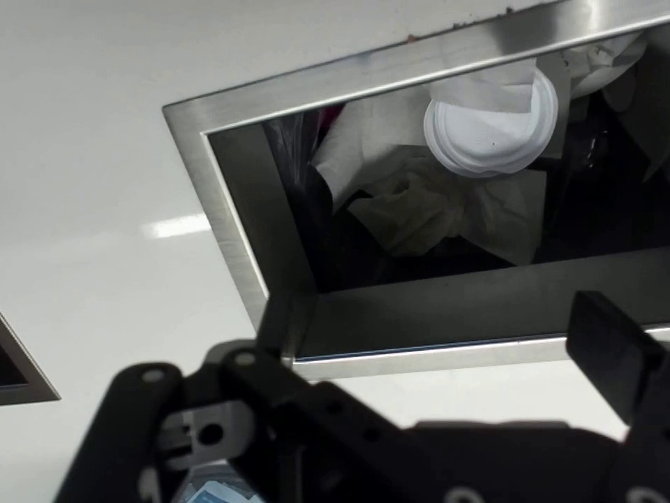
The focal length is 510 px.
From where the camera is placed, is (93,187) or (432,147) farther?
(432,147)

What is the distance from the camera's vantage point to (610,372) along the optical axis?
0.137 metres

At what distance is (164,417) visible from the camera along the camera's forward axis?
96 mm

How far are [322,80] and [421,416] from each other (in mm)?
233

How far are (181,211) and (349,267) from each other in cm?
20.9

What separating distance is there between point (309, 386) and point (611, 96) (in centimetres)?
49.9

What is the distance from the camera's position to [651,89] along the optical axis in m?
0.470

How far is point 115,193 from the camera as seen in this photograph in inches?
11.50

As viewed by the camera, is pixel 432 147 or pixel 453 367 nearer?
pixel 453 367

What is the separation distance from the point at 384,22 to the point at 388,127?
23.7 cm

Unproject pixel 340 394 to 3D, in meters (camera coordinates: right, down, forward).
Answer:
(0.001, 0.027, 0.095)

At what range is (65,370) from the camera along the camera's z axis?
384mm

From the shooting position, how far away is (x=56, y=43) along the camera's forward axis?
0.825ft

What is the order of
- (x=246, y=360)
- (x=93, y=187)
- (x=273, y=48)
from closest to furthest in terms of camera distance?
(x=246, y=360)
(x=273, y=48)
(x=93, y=187)

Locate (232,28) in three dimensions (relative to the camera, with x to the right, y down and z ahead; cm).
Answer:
(-4.7, -10.1, 23.3)

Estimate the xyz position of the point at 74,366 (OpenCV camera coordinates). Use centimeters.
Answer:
(-19.3, 8.5, 37.9)

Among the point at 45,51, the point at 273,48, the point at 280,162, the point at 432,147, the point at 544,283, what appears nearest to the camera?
the point at 273,48

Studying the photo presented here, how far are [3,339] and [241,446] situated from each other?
1.121 ft

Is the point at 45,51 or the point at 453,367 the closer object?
the point at 45,51

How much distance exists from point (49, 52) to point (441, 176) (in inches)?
12.97

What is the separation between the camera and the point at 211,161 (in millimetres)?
268

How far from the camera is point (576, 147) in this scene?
1.705 ft

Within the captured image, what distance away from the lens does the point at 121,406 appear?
97 mm
